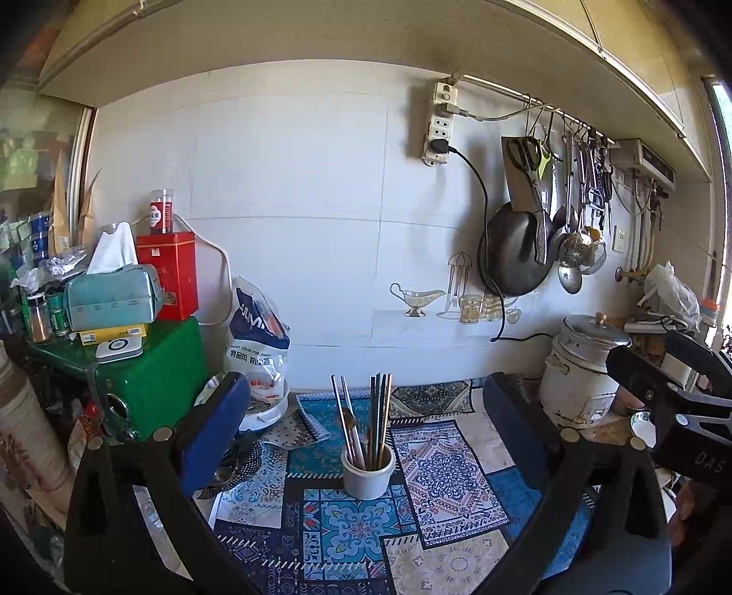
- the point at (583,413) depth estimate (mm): 516
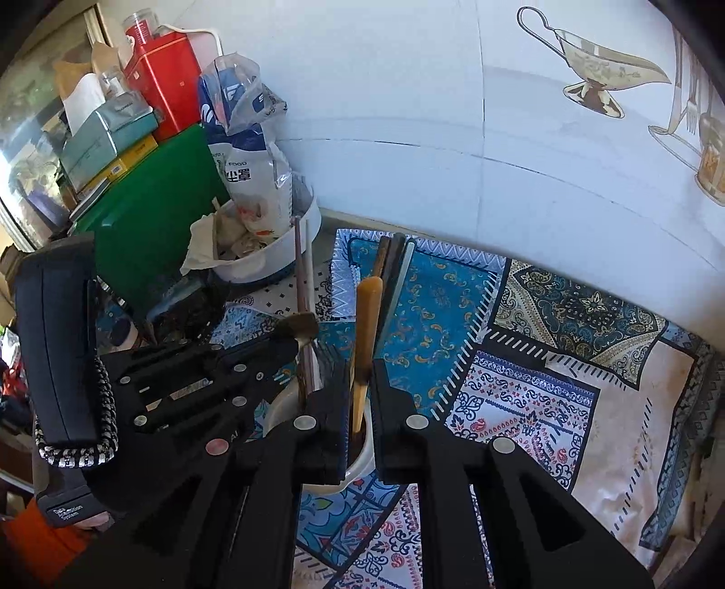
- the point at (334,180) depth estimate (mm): 372
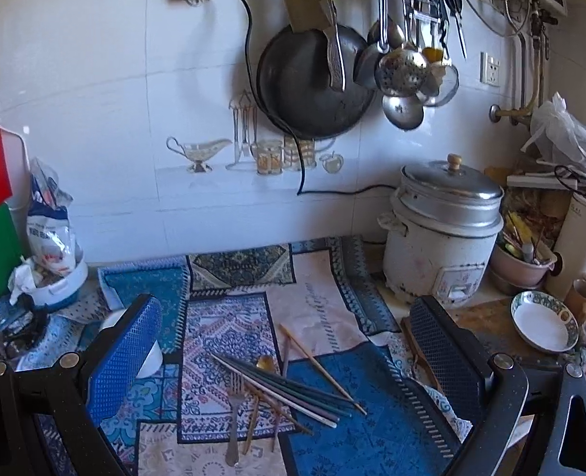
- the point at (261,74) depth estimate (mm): 458
